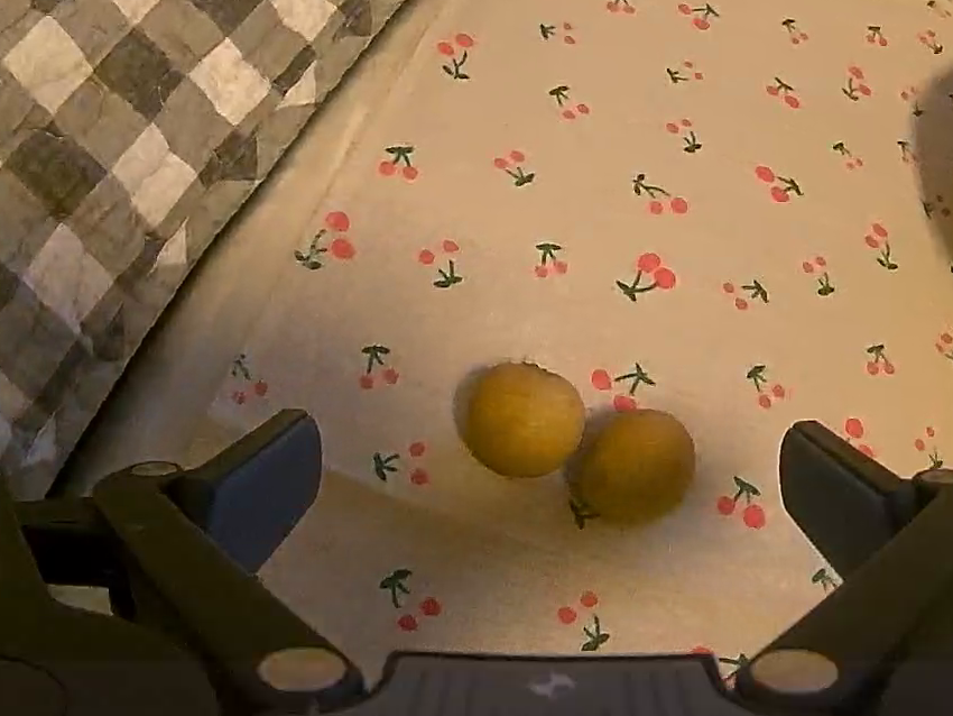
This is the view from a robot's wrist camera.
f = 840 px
**Question:** From the middle of the image, which direction, left or right, should a sideways sweep go so that it meets the cherry-print cloth @ x=684, y=158 on its way to the border?
**Answer:** Right

**Question:** If only the left half of the picture were blacked out, would the cherry-print cloth @ x=684, y=158 be mostly blacked out too?
**Answer:** No

